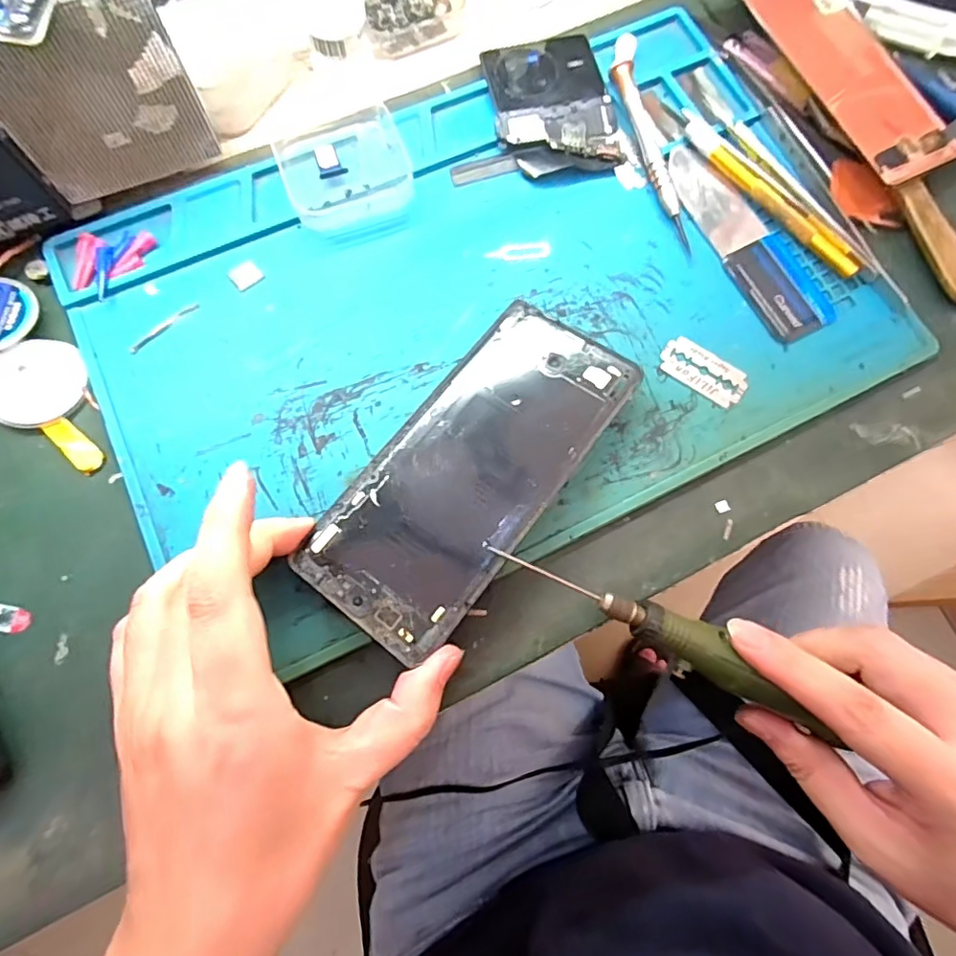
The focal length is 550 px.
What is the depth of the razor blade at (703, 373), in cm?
26.5
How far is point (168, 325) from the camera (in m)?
0.263
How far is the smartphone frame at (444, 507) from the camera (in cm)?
24.0
